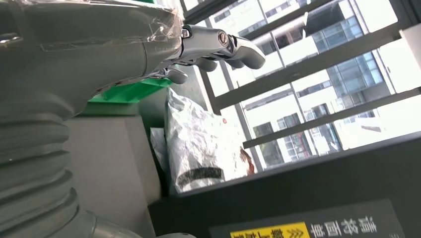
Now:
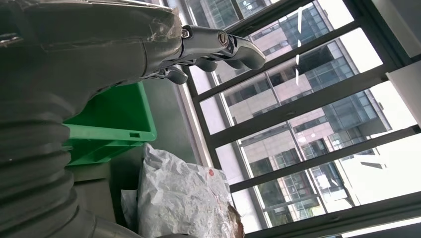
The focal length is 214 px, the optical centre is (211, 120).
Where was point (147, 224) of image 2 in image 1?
[176, 154]
